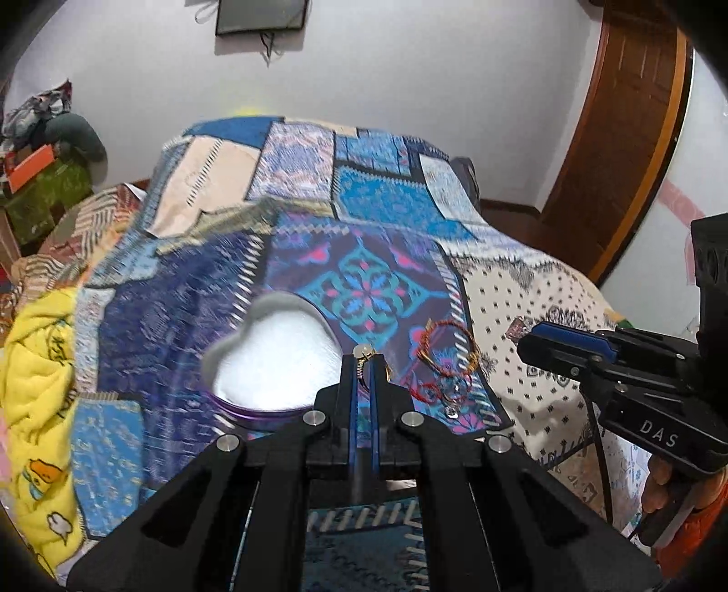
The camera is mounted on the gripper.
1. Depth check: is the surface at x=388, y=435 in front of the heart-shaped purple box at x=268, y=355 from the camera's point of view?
Yep
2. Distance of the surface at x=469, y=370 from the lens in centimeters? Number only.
23.3
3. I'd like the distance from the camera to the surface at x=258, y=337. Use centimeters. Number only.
18.3
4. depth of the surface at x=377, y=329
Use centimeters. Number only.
23.4
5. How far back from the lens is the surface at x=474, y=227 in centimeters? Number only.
53.6
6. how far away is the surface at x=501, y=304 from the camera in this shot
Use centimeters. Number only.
28.7
